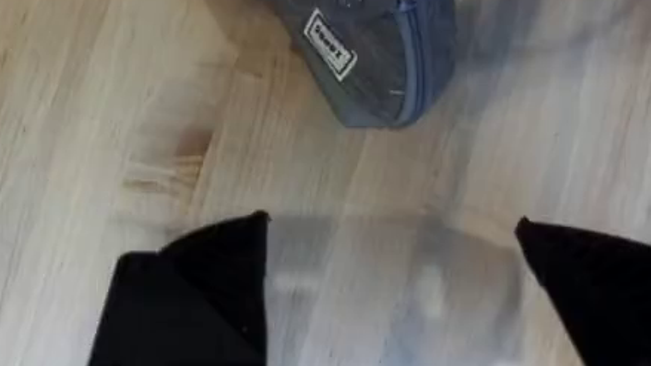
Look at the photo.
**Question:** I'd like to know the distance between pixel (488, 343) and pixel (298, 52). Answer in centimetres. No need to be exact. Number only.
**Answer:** 21

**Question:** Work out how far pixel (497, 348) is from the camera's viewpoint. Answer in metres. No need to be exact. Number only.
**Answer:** 0.32

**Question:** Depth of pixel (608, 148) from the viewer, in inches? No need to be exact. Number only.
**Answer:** 14

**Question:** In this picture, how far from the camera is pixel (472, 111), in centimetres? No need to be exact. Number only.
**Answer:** 35

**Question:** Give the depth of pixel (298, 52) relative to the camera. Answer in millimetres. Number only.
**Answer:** 346

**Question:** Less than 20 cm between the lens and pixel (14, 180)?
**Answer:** Nope

